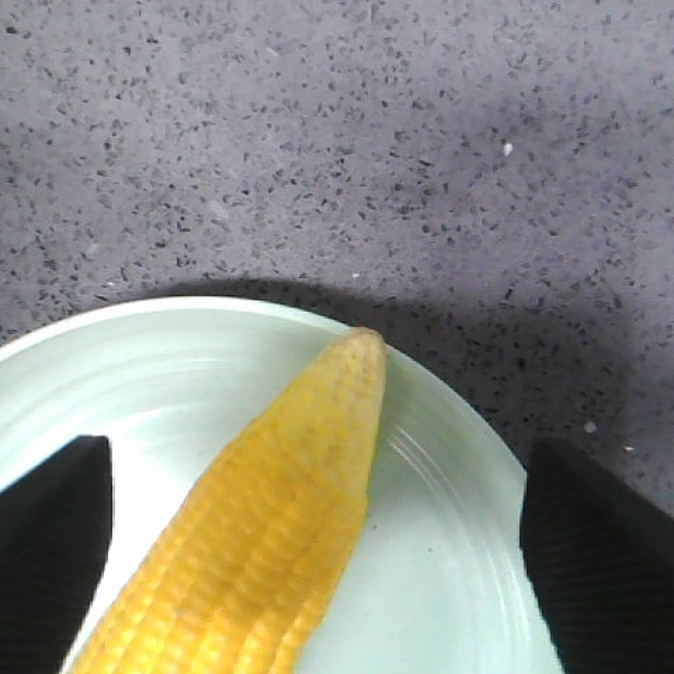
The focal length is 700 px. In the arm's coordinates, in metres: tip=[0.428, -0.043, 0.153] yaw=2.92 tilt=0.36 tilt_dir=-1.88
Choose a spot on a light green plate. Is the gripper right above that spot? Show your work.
Light green plate: at (164, 378)
Where the gripper would land: (318, 459)
Gap right in the picture ≈ -0.039 m
Gap up in the picture ≈ 0.013 m
Picture right, in the arm's axes = (cos(yaw), sin(yaw)) = (cos(2.92), sin(2.92)) = (-0.976, 0.220)
Picture up, in the arm's axes = (-sin(yaw), cos(yaw)) = (-0.220, -0.976)
Move = gap right * picture right + gap up * picture up = -0.039 * (-0.976, 0.220) + 0.013 * (-0.220, -0.976) = (0.035, -0.021) m
Target = tip + move = (0.428, -0.043) + (0.035, -0.021) = (0.463, -0.064) m
Length of the move = sqrt(0.035^2 + (-0.021)^2) = 0.041 m
Lined up (within 0.02 m)? 0.041 >= 0.02, so no
